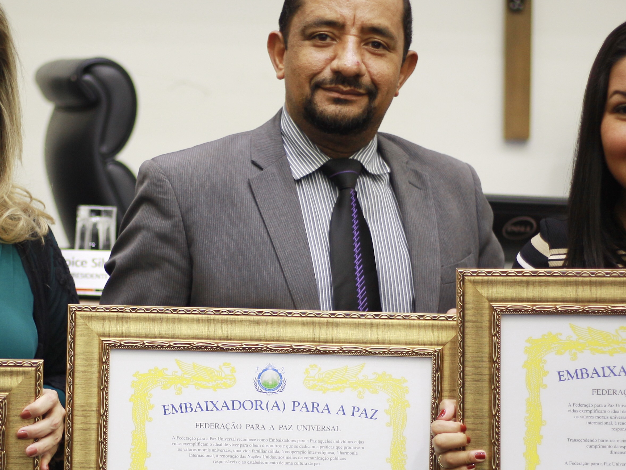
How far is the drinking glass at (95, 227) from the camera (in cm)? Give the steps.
Endpoints: (96, 205), (96, 249)
True span ≈ 11.3 cm
Span in the image = 249 - 205 = 44 px
Focal length ≈ 940 px
Depth = focal length × true span / span in the image = 940 × 11.3 / 44 = 241.4 cm
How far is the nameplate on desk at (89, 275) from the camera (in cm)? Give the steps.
Endpoints: (61, 254), (110, 254)
True span ≈ 10.7 cm
Span in the image = 110 - 61 = 49 px
Depth = focal length × true span / span in the image = 940 × 10.7 / 49 = 205.3 cm
